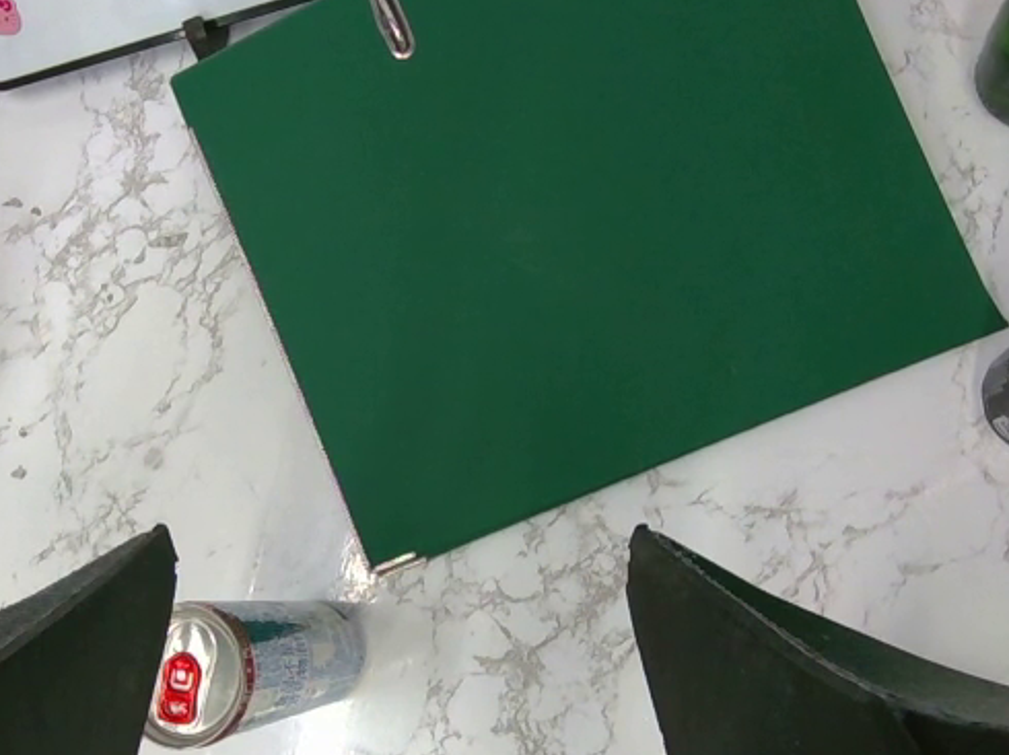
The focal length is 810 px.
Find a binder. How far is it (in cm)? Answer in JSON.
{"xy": [587, 210], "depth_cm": 38.5}
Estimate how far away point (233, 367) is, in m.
0.460
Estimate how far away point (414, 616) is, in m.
0.406
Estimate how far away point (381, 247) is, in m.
0.404
